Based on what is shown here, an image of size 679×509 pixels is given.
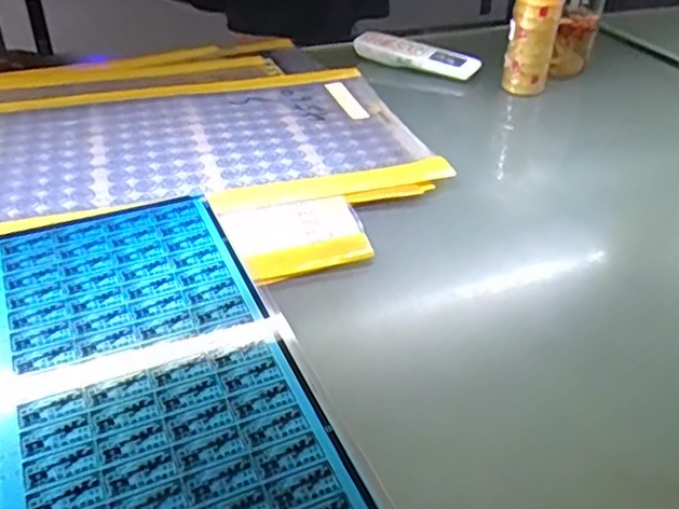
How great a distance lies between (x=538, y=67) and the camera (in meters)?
0.759

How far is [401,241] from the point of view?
0.858 metres

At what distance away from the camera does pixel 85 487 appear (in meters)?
0.345

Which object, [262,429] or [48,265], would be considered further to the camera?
[48,265]

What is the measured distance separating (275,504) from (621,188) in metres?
0.633

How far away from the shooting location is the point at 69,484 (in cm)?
34.5

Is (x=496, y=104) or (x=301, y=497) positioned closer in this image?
(x=301, y=497)

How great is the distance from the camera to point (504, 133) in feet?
2.658

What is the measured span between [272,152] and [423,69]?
0.277 meters

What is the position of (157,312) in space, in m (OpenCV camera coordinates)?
(-0.125, 0.039, 0.453)

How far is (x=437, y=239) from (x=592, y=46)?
305 mm

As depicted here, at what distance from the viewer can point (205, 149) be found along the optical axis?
63.0 centimetres

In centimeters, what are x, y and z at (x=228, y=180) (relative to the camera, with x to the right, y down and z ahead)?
(-9.9, -6.6, 59.1)

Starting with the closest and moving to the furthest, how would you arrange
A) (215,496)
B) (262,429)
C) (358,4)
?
(215,496), (262,429), (358,4)

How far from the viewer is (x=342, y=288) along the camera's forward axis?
870 millimetres

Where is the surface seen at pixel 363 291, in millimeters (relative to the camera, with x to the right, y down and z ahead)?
(31, 49, 875)

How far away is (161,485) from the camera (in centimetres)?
34.7

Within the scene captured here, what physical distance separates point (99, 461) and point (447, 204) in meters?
0.583

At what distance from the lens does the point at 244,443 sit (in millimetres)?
370

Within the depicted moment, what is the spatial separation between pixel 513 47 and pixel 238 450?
581mm

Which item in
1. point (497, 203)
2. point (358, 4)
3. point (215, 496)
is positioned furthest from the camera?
point (358, 4)

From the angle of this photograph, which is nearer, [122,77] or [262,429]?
[262,429]

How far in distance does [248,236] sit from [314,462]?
0.214m
